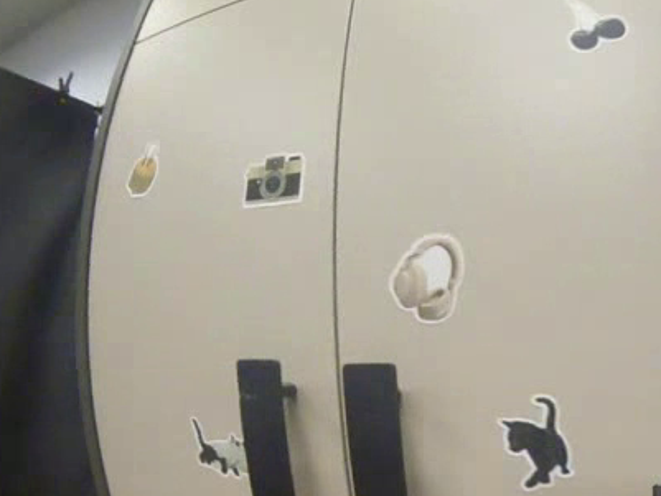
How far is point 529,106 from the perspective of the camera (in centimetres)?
29.1

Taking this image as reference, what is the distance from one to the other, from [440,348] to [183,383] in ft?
0.65

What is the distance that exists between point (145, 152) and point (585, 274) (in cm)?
36.4

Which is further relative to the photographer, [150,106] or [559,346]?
[150,106]

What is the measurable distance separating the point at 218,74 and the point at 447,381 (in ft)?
1.06

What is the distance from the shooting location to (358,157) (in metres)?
0.34

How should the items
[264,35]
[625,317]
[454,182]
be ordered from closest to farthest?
[625,317] → [454,182] → [264,35]

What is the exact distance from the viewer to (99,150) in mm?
467

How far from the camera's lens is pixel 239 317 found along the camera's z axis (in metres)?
0.35

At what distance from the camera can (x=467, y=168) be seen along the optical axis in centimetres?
30.0

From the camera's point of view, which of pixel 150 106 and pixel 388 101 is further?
pixel 150 106

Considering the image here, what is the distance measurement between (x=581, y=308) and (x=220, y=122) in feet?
0.99

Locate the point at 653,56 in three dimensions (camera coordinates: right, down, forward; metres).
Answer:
(0.186, -0.141, 0.261)

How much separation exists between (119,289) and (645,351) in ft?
1.27

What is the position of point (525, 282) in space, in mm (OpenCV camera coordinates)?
(105, 21, 271)

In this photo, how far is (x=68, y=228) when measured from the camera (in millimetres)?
1180

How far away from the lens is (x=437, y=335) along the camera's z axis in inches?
11.37

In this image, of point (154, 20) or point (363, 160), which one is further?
point (154, 20)

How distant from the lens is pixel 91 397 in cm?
41.8

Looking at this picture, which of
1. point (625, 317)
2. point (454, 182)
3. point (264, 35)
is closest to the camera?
point (625, 317)

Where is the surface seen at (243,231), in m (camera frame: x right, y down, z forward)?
(-0.062, -0.013, 0.366)

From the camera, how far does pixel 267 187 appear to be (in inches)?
14.34

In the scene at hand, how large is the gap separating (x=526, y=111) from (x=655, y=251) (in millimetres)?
122
